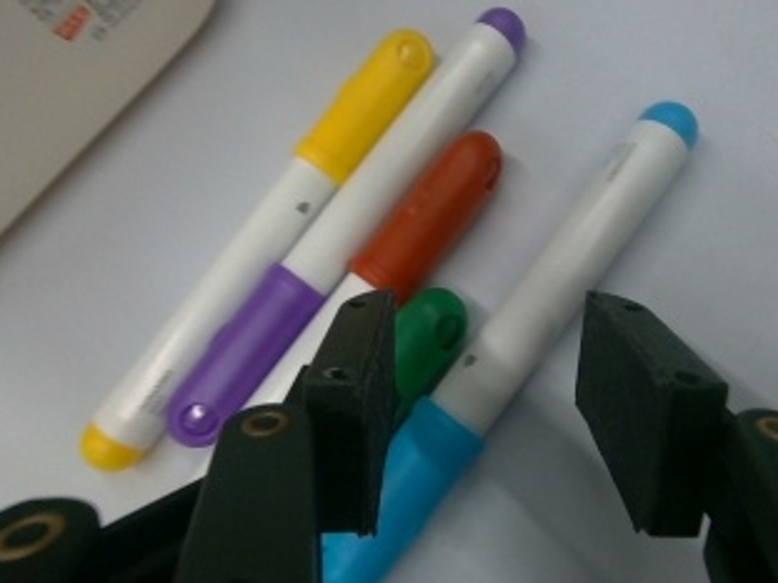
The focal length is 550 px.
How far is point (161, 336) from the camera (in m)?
0.133
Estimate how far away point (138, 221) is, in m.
0.159
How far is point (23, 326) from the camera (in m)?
0.157
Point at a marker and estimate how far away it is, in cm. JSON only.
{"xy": [123, 431], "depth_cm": 12.9}
